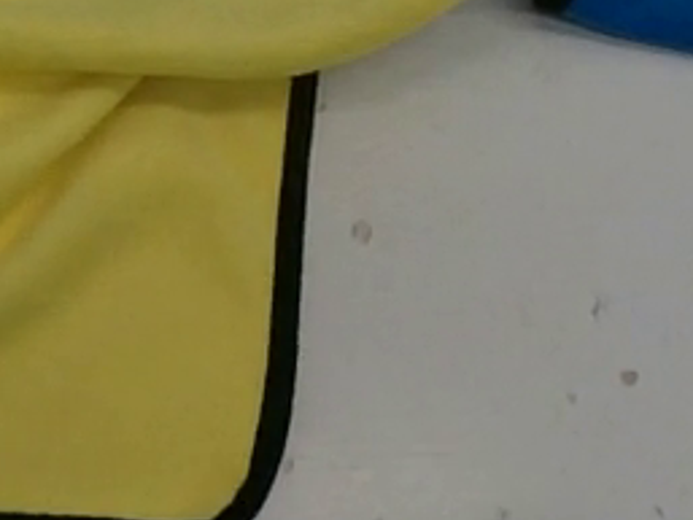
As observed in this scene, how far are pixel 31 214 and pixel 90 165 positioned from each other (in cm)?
2.4

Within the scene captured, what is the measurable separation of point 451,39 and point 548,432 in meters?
0.14

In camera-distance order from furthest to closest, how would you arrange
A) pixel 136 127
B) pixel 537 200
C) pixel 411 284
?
pixel 537 200, pixel 411 284, pixel 136 127

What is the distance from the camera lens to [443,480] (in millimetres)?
347

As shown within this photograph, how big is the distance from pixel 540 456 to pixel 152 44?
184 mm

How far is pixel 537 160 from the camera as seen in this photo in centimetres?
39.1

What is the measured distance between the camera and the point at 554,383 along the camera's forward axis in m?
0.37

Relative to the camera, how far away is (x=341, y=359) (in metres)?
0.35

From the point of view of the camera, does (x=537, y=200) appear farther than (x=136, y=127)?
Yes

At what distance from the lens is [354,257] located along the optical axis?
0.36 meters

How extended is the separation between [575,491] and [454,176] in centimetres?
11.5

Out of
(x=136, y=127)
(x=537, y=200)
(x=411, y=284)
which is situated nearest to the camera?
(x=136, y=127)

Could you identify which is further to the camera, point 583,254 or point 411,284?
point 583,254

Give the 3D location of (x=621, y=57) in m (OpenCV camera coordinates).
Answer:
(0.098, -0.072, 0.415)

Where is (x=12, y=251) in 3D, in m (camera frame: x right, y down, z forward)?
(-0.101, -0.003, 0.310)

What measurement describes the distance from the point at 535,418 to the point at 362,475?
6.5 cm

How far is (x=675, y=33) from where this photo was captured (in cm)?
41.7

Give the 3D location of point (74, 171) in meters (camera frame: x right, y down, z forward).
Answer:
(-0.084, -0.028, 0.324)

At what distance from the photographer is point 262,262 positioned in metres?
0.34

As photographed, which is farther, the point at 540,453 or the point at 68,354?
the point at 540,453

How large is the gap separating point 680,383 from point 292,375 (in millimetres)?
143

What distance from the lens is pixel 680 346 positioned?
393 mm

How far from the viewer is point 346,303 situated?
0.35 meters
